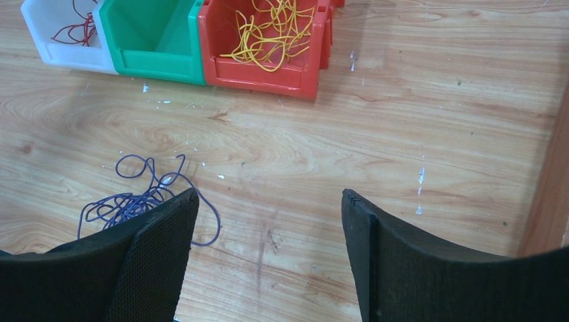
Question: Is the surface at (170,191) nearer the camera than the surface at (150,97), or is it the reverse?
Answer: surface at (170,191)

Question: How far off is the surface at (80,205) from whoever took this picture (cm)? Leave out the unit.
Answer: 32

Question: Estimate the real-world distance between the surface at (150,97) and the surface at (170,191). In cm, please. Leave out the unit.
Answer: 13

